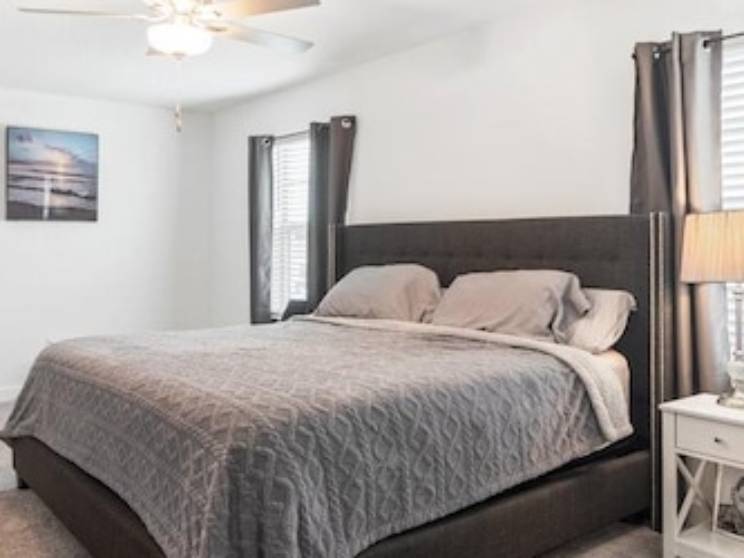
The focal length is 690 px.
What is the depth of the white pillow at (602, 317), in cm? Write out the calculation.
Edges: (614, 289), (592, 353)
Real size ≈ 29.8 cm
Apparent size = √((614 - 592)² + (353 - 289)²) = 68 px
Distance from the camera = focal length × real size / apparent size = 690 × 29.8 / 68 = 302.4 cm
